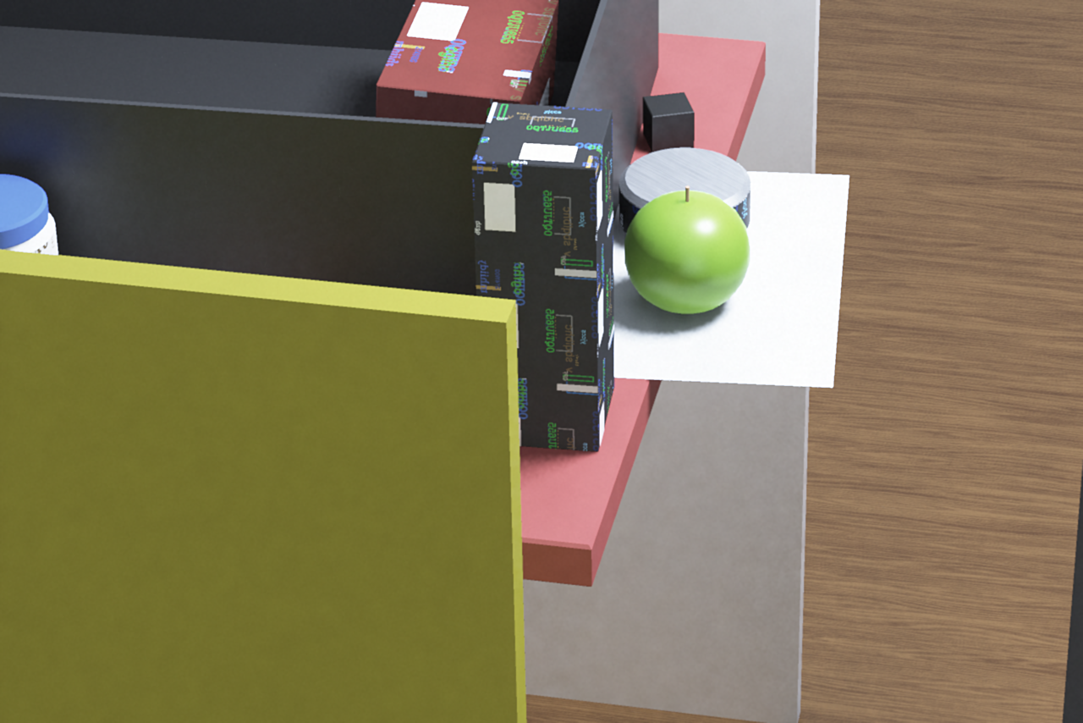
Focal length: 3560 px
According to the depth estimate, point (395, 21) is 2.50 metres from the camera.
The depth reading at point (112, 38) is 2.53 metres.
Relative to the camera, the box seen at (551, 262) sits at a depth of 2.02 metres.
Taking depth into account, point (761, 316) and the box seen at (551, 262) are 0.23 metres apart.
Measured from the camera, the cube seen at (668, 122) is 2.38 metres away.
